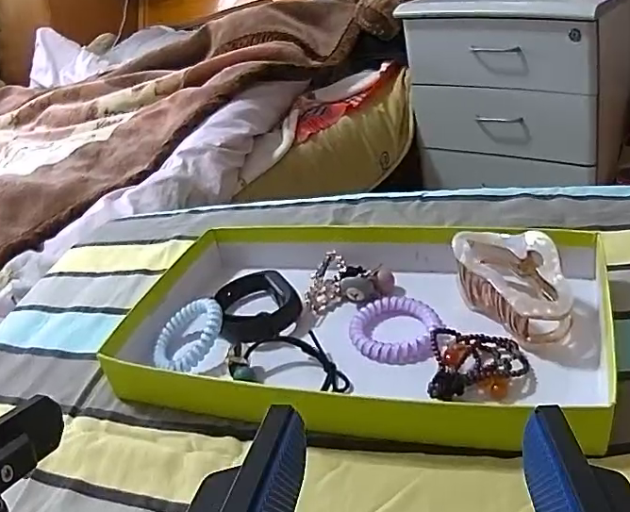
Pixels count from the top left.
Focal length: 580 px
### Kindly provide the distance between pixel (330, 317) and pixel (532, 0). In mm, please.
889 mm.

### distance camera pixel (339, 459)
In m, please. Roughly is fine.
0.27 m.

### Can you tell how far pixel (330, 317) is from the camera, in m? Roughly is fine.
0.36 m.

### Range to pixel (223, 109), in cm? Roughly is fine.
96 cm.

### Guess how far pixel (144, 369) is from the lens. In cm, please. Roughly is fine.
30 cm.

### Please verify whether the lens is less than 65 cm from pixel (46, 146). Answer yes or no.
No.

